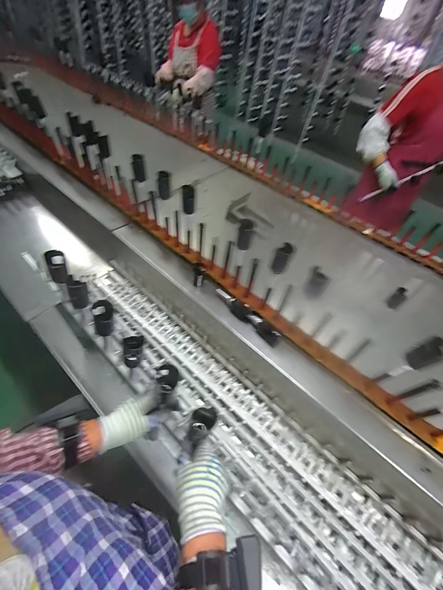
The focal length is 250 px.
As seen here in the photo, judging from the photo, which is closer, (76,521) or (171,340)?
(76,521)

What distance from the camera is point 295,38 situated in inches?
75.33

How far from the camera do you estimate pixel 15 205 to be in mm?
1132

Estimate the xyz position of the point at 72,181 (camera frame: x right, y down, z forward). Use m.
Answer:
(-0.609, -0.465, 1.032)

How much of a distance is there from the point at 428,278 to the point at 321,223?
17.94 inches

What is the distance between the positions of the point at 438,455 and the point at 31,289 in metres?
1.374

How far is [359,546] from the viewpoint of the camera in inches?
21.70

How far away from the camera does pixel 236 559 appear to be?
12.43 inches

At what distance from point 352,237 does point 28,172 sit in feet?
4.793

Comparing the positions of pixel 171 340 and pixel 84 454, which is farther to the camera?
pixel 171 340

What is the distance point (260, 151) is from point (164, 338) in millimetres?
936

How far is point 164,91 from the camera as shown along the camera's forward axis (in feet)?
5.705

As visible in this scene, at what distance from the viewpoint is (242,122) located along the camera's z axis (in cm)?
242.5

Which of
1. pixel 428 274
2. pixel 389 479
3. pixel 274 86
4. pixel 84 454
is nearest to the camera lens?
pixel 84 454

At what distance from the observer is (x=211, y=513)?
354 mm

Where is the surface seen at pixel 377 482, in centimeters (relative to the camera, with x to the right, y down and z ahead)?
(38.4, 46.1, 62.3)

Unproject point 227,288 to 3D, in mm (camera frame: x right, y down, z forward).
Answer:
(19, -20, 761)

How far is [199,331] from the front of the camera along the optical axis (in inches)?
33.23

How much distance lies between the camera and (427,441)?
1.830 feet

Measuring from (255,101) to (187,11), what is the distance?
2.746 ft

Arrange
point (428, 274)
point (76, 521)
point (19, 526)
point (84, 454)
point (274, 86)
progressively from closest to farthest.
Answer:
point (19, 526) < point (76, 521) < point (84, 454) < point (428, 274) < point (274, 86)

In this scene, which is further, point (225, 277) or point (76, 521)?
point (225, 277)

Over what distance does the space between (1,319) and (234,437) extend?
5.606 ft
